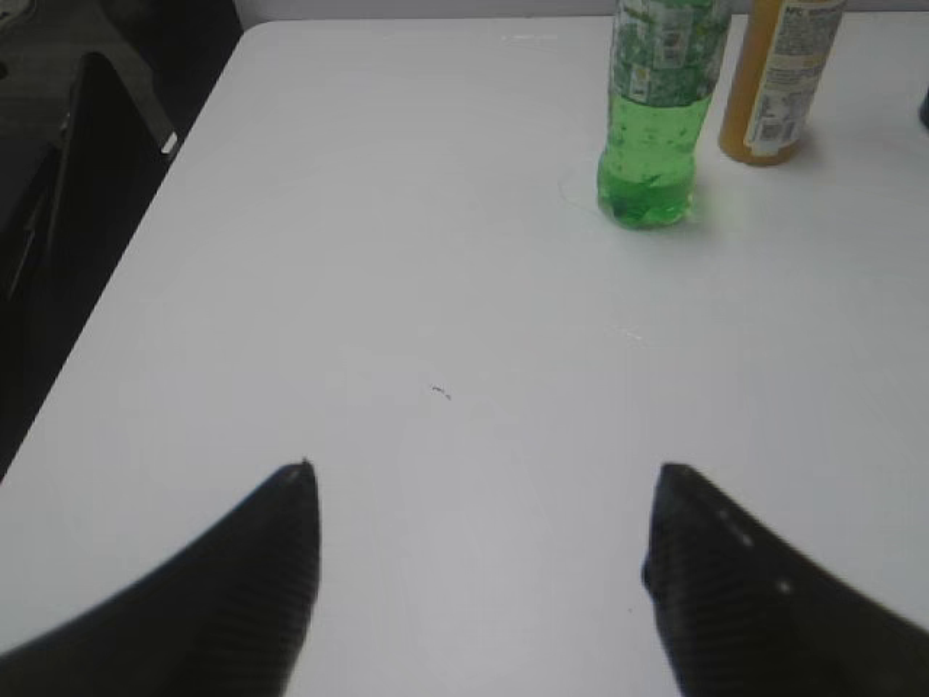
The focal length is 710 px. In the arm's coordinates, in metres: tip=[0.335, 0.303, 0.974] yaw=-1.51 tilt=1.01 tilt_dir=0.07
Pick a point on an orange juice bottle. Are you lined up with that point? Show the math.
Orange juice bottle: at (781, 79)
Where the gripper would land, going straight down: below the picture
Offset right in the picture ~ 0.187 m
Offset up in the picture ~ 0.348 m
Picture right, in the arm's axes = (cos(yaw), sin(yaw)) = (cos(-1.51), sin(-1.51)) = (0.061, -0.998)
Picture up, in the arm's axes = (-sin(yaw), cos(yaw)) = (0.998, 0.061)
Move = offset right * picture right + offset up * picture up = 0.187 * (0.061, -0.998) + 0.348 * (0.998, 0.061) = (0.359, -0.165) m
Target = tip + move = (0.335, 0.303) + (0.359, -0.165) = (0.694, 0.138) m
Length of the move = sqrt(0.359**2 + (-0.165)**2) = 0.395 m
Lined up (within 0.02 m)? 0.395 >= 0.02, so no
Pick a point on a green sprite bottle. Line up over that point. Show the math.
Green sprite bottle: at (655, 124)
Where the gripper would land, going straight down: below the picture
Offset right in the picture ~ 0.098 m
Offset up in the picture ~ 0.291 m
Picture right, in the arm's axes = (cos(yaw), sin(yaw)) = (cos(-1.51), sin(-1.51)) = (0.061, -0.998)
Picture up, in the arm's axes = (-sin(yaw), cos(yaw)) = (0.998, 0.061)
Move = offset right * picture right + offset up * picture up = 0.098 * (0.061, -0.998) + 0.291 * (0.998, 0.061) = (0.296, -0.080) m
Target = tip + move = (0.335, 0.303) + (0.296, -0.080) = (0.631, 0.223) m
Length of the move = sqrt(0.296**2 + (-0.080)**2) = 0.307 m
Lined up to begin with (within 0.02 m)? 0.307 >= 0.02, so no
